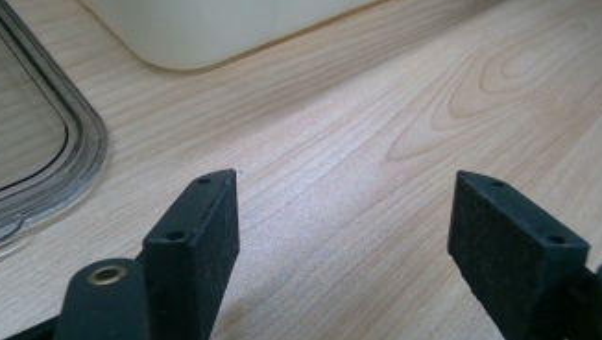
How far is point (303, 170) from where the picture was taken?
About 15.0 centimetres
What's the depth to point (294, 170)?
About 14.9 centimetres
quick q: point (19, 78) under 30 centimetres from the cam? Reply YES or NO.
YES
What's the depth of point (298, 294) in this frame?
About 11.9 centimetres
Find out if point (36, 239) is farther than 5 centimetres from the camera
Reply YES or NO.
YES
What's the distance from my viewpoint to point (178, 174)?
About 14.2 centimetres
